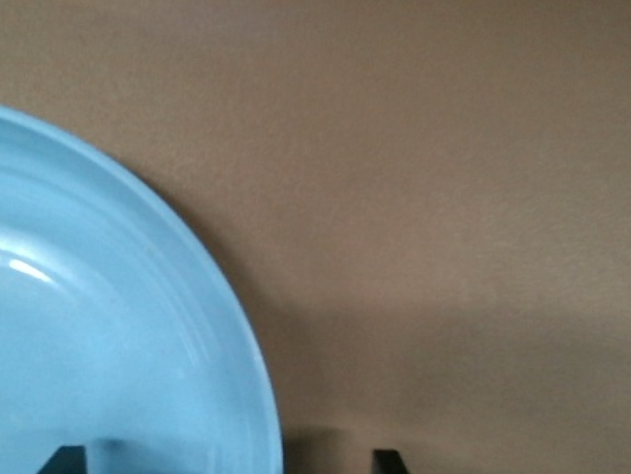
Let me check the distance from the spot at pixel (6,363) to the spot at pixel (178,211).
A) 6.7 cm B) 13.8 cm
A) 6.7 cm
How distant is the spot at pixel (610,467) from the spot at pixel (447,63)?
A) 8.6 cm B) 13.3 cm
B) 13.3 cm
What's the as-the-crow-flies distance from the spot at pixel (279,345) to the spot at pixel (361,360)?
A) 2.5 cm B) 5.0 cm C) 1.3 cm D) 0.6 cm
A) 2.5 cm
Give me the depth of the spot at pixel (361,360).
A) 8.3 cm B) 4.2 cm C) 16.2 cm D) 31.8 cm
C) 16.2 cm
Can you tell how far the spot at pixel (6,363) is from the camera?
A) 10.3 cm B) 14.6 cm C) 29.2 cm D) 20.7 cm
B) 14.6 cm
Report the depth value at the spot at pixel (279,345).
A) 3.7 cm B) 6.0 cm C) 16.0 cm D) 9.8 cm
C) 16.0 cm
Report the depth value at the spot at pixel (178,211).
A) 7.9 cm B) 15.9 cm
B) 15.9 cm
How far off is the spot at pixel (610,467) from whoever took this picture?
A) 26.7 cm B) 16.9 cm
B) 16.9 cm
